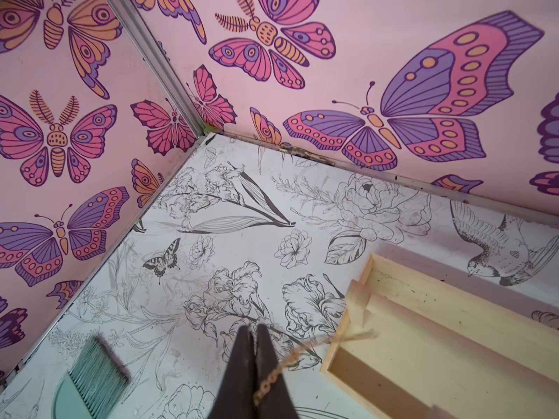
Distance, the surface at column 523, row 401 to the surface at column 197, row 169?
Options: 0.949m | 1.546m | 0.582m | 0.357m
0.582m
Distance, the surface at column 254, row 317 to the surface at column 160, row 127?
Options: 0.859m | 0.491m | 0.161m | 0.281m
0.491m
Distance, the surface at column 407, row 210 to the surface at column 22, row 245?
Options: 2.873m | 0.696m | 1.791m | 1.116m
0.696m
